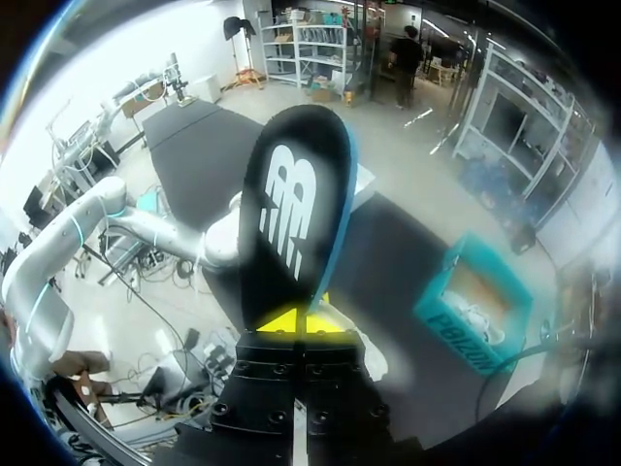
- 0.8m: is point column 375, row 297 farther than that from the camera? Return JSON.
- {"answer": false}
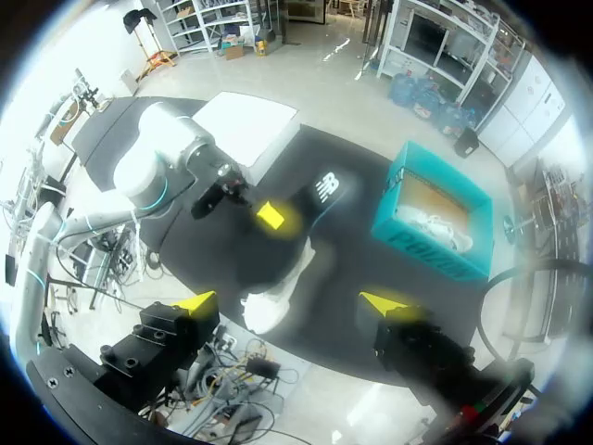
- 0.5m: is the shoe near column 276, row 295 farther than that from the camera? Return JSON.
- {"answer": false}
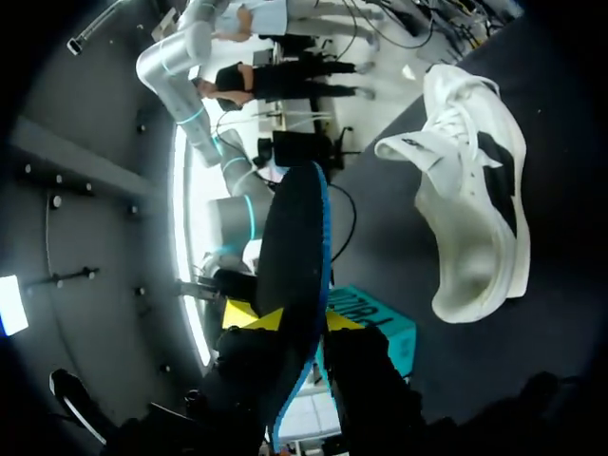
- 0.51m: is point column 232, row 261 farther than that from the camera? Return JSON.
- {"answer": false}
